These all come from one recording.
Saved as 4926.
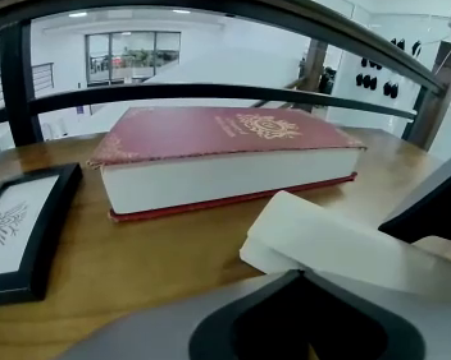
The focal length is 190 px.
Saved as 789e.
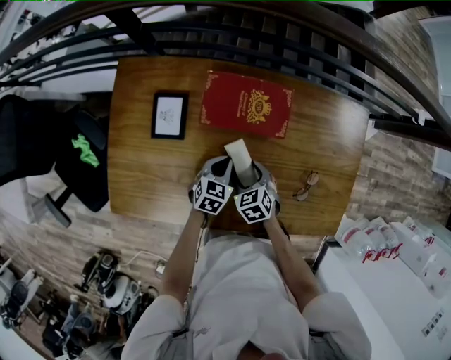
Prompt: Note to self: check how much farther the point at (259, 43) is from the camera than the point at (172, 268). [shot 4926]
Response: 2963 millimetres.

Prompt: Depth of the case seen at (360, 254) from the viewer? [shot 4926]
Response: 95 millimetres.

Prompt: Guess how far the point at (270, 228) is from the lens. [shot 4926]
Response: 121 millimetres.

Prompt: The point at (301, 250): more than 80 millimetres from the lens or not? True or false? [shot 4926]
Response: True.

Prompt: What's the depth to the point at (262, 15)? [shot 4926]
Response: 327 millimetres.

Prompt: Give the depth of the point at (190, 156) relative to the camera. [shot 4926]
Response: 149 millimetres.

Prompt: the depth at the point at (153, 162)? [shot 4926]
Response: 145 millimetres.

